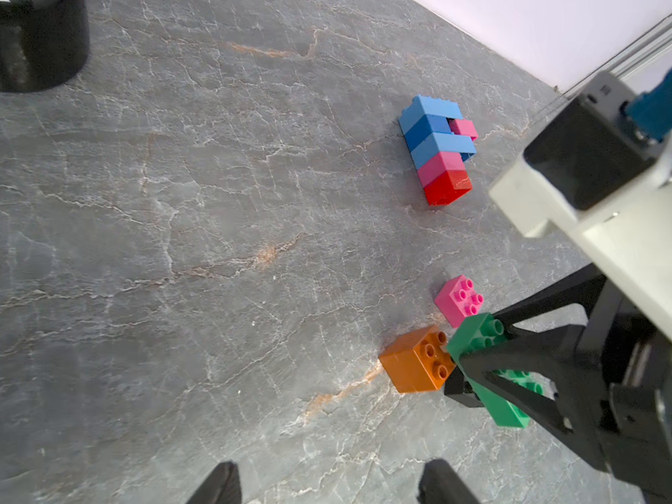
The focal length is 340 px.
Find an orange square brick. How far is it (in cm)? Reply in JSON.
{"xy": [416, 362], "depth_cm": 22.9}
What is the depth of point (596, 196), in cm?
11.1
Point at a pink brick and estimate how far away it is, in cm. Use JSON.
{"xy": [459, 302], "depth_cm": 29.7}
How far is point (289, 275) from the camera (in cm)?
24.0
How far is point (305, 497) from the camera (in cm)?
20.4
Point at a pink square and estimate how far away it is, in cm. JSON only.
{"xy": [463, 127], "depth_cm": 35.7}
